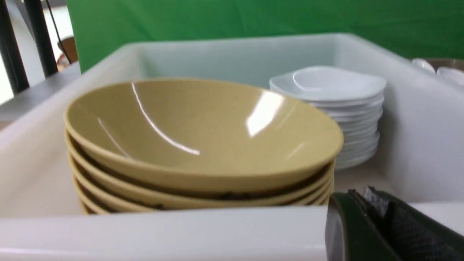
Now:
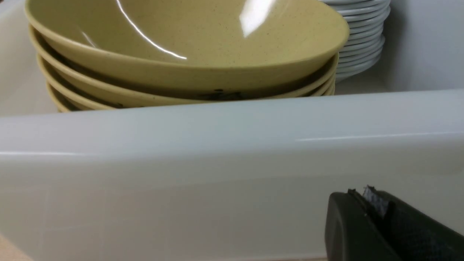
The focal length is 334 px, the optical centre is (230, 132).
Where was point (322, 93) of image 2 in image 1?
[322, 192]
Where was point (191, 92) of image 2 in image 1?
[205, 193]
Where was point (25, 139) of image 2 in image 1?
[62, 240]
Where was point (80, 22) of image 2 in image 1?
[107, 123]
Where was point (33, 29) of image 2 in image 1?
[69, 135]
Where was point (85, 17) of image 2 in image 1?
[112, 118]
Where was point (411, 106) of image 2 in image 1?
hidden
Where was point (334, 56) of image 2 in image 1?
[332, 160]
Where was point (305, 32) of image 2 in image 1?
[305, 132]
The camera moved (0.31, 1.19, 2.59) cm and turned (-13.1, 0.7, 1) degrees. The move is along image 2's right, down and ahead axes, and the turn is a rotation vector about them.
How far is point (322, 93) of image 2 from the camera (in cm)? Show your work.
Same point in image 1: (322, 192)
Lens distortion: small
Corrected for the turn = (322, 192) rotated by (13.1, -0.7, -1) degrees = (317, 113)
Disparity in y = 113 - 93 = 20 px
Pixels from centre = 113 - 132 = -19 px
Depth = (focal length * move down - pixels from centre * move ahead) / disparity = (334 * 1.19 - (-19) * 2.59) / 20 = (397.46 - (-49.21)) / 20 = 446.67 / 20 = 22.3 cm
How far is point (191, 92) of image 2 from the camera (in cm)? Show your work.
Same point in image 1: (205, 193)
Lens distortion: small
Corrected for the turn = (205, 193) rotated by (13.1, -0.7, -1) degrees = (202, 116)
Disparity in y = 116 - 92 = 24 px
Pixels from centre = 116 - 132 = -16 px
Depth = (focal length * move down - pixels from centre * move ahead) / disparity = (334 * 1.19 - (-16) * 2.59) / 24 = (397.46 - (-41.44)) / 24 = 438.9 / 24 = 18.3 cm
